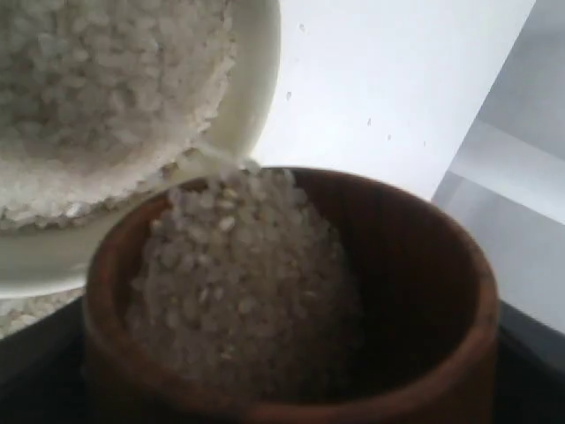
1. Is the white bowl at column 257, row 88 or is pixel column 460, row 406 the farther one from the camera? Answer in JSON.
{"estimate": "white bowl at column 257, row 88"}
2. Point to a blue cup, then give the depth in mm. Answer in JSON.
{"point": null, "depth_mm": null}
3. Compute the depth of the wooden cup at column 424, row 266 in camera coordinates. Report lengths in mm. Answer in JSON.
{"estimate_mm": 103}
